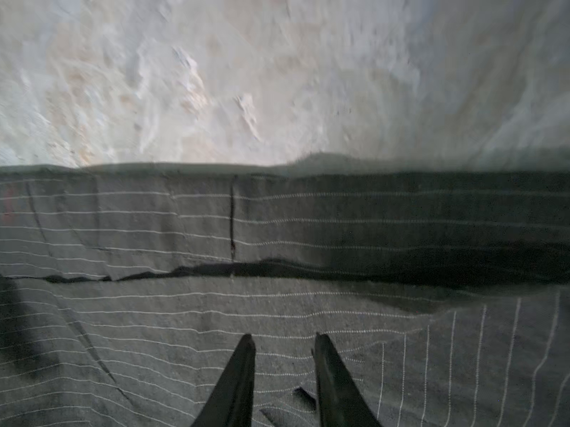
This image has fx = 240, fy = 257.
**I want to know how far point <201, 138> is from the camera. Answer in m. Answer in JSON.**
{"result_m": 0.145}

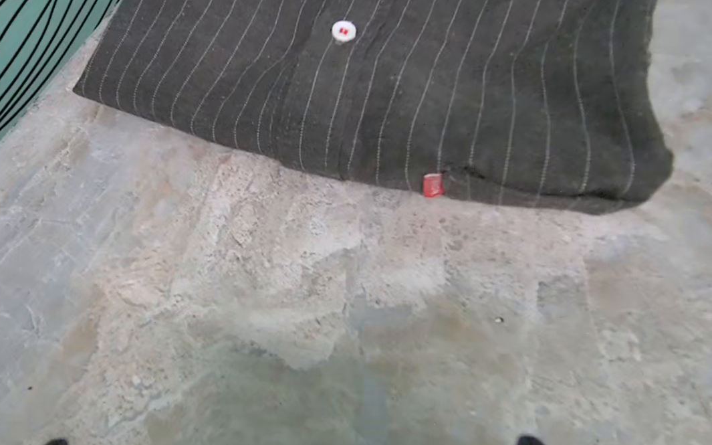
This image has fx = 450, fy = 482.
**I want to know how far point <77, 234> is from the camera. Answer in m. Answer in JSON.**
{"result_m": 0.189}

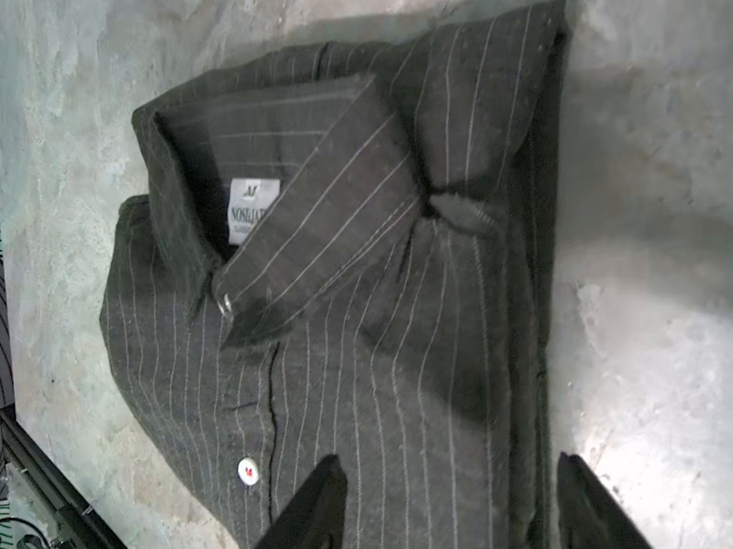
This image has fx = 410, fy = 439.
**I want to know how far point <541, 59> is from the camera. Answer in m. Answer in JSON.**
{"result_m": 0.116}

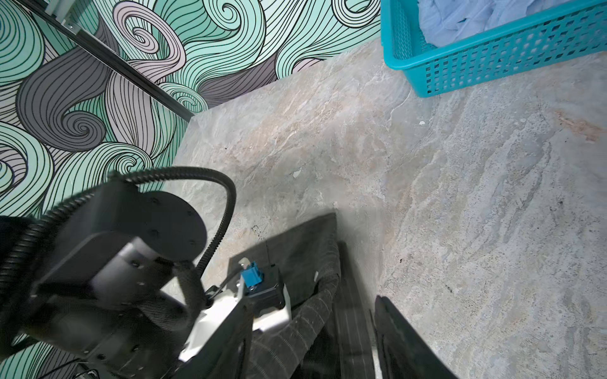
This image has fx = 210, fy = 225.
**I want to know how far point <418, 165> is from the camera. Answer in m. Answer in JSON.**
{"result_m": 0.331}

